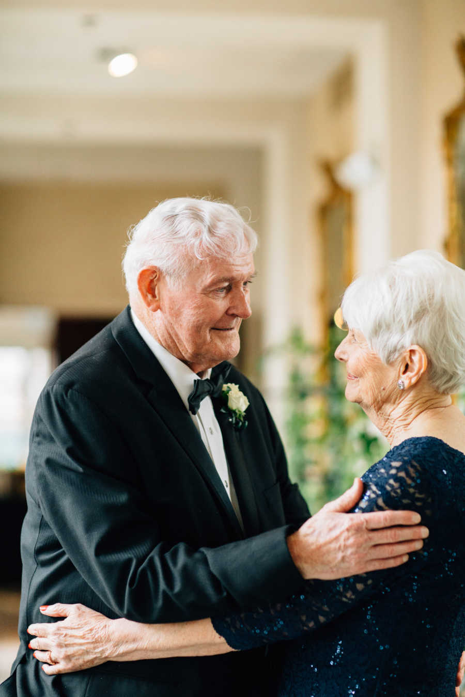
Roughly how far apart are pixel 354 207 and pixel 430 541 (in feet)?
14.0

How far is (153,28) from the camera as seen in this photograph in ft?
14.1

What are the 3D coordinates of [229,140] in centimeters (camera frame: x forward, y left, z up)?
(711, 3, 198)

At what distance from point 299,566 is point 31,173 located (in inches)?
287

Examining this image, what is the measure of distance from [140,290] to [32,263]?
6.78m

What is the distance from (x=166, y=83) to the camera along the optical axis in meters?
6.23

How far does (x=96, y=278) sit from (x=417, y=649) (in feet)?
23.4

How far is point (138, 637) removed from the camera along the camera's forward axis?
4.83 ft

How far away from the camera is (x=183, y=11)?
13.6ft

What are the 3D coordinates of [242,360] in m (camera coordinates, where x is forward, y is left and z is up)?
(8.23, -0.10, -0.13)

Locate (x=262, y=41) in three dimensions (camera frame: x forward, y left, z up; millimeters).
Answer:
(4570, -181, 1871)

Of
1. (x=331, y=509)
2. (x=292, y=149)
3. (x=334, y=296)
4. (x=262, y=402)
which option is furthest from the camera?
(x=292, y=149)

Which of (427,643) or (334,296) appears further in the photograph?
(334,296)

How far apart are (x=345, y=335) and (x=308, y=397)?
0.55 meters

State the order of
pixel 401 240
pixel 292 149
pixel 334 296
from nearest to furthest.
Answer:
1. pixel 401 240
2. pixel 334 296
3. pixel 292 149

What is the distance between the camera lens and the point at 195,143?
746 centimetres

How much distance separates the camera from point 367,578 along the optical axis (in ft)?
4.49

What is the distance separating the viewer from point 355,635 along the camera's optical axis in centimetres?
145

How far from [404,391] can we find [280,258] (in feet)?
18.8

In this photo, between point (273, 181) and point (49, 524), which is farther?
point (273, 181)

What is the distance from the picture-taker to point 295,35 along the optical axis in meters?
4.49

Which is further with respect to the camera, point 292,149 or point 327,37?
point 292,149

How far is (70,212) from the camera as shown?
817 cm
